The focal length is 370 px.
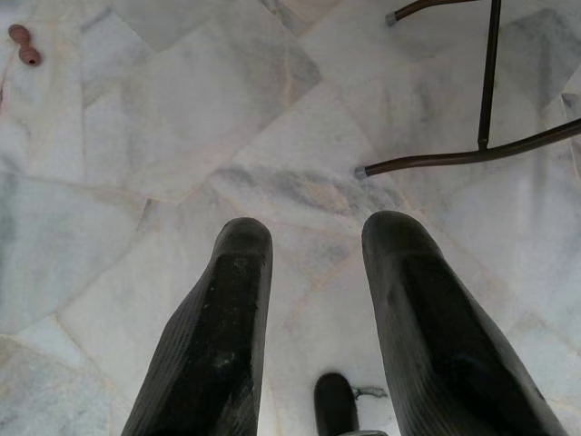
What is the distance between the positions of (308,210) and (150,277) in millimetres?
342

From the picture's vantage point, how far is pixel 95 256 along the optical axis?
73.6 centimetres

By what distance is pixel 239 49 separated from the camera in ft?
2.91

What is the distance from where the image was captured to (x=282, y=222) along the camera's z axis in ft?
2.46

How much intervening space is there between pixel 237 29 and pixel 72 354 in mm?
804

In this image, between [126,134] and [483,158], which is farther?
[126,134]

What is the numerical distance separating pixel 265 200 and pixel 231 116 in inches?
8.69

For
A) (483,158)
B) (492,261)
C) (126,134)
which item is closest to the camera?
(483,158)

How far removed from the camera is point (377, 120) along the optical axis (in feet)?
2.70

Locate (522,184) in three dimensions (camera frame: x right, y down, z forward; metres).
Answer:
(0.490, -0.066, 0.774)

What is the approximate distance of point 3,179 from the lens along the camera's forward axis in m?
0.80

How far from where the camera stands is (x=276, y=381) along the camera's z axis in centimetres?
65.7

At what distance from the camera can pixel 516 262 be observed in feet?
2.37

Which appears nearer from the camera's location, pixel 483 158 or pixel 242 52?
pixel 483 158

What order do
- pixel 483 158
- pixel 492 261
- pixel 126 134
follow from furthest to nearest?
1. pixel 126 134
2. pixel 492 261
3. pixel 483 158

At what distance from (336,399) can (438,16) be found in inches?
35.84

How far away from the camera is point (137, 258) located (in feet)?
2.40

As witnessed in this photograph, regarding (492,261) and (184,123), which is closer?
(492,261)

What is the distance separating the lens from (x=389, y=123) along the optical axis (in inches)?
32.33

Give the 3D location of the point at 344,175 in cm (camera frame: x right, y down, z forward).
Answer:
(11.0, -8.6, 77.9)

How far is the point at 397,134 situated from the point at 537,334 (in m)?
0.48

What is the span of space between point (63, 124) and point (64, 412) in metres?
0.60

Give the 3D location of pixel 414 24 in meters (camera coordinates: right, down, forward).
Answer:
(0.303, -0.477, 0.905)
